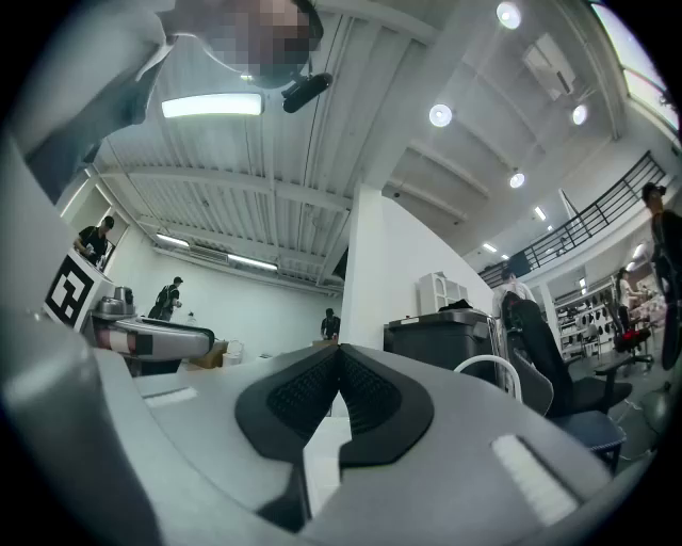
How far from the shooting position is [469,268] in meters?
3.098

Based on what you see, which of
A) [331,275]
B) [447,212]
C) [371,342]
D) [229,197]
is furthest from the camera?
[447,212]

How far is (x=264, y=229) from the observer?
283.2 cm

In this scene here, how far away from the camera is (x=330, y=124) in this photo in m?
1.228

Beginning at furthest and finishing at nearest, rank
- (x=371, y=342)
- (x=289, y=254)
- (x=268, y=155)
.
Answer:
1. (x=289, y=254)
2. (x=268, y=155)
3. (x=371, y=342)

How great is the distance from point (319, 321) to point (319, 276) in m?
1.524

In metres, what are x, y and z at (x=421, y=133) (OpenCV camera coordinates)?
(2.331, -3.907, 3.570)

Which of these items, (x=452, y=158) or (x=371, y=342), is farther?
(x=452, y=158)

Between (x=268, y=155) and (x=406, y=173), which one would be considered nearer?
(x=268, y=155)

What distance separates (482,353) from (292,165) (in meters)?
2.309

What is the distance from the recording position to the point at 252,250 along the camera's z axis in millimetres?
3176

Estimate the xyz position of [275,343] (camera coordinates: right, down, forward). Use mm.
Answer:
(-1794, 2066, 3992)

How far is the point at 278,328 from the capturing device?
415.1 cm

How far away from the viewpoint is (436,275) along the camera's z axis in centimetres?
213.0

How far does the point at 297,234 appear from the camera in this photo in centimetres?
285.3

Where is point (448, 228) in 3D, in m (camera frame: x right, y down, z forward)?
(4.903, -1.821, 6.480)

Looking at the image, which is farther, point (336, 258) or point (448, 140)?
point (448, 140)

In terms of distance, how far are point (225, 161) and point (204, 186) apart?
2.525 ft

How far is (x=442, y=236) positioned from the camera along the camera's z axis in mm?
6755

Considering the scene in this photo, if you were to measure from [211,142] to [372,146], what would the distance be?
6.266 feet

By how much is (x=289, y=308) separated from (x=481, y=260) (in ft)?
27.142

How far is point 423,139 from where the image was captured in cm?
369.7

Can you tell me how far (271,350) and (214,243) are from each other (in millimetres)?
3165
